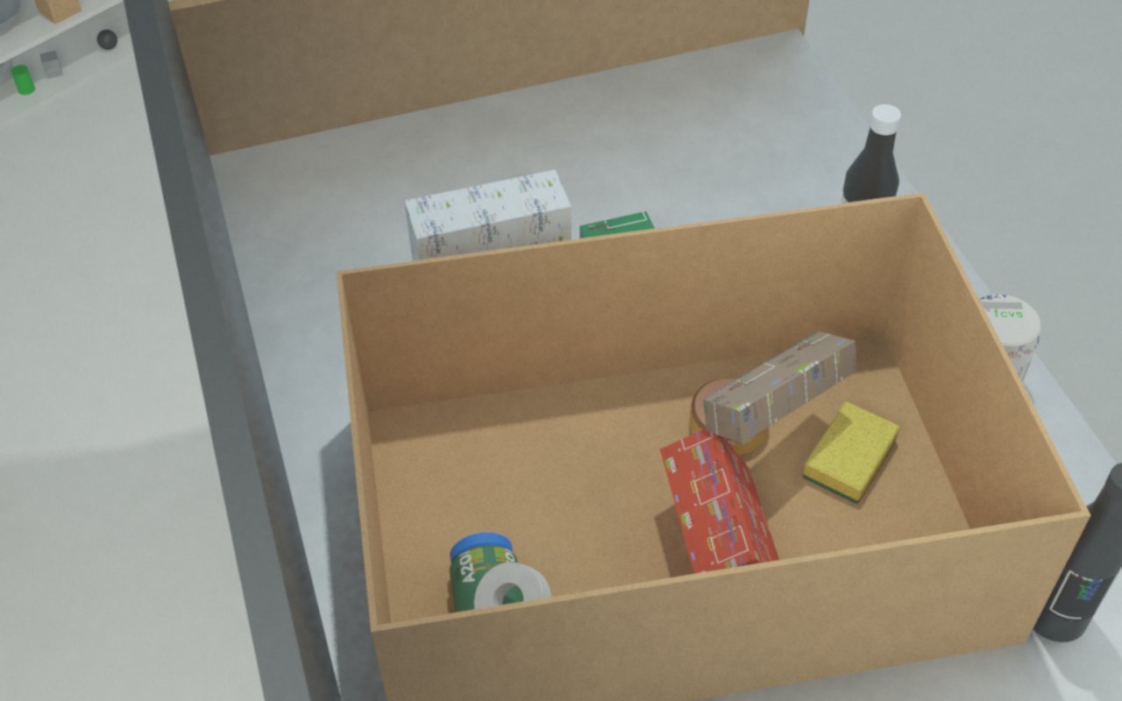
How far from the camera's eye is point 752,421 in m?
1.297

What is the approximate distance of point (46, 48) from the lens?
114.76 inches

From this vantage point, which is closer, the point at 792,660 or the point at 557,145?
the point at 792,660

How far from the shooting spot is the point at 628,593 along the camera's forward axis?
1.096 meters

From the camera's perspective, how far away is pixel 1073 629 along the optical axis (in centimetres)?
128.2

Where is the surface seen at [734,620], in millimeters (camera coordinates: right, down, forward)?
(148, 231, 1162)

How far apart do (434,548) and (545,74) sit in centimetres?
75.3

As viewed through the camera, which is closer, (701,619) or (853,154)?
(701,619)

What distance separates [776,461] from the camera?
4.722 feet

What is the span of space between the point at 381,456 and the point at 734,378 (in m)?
0.398

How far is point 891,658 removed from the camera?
4.177 feet

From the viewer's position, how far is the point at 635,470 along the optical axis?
1.434 meters

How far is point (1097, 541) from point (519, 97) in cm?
98.1

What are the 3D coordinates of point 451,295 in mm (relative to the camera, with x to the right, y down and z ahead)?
(-110, -55, 1374)

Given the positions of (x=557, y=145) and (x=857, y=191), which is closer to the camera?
(x=857, y=191)

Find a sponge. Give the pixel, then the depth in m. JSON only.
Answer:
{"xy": [851, 452], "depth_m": 1.412}

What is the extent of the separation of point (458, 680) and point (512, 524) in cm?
26.0

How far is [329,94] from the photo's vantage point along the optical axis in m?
1.758
